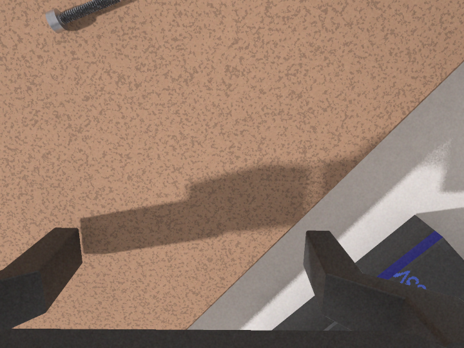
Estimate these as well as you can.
Along the approach axis only, how far from the fingertips to the spot at pixel (463, 223) in cm? Leave out the unit.
4.2
How much up or down, in end-effector terms, separates the jaws' aim from the bolt in cm? Leave out the unit. Use signs: + is down.
-6.8
Determine if the end effector, advanced 6 centimetres along its pointing direction, would still be short of the spot at pixel (356, 241).
No
what's the side-to-side gap from the fingers to the bolt
Use cm. Leave out the unit. Use signs: + is right.
-2.9
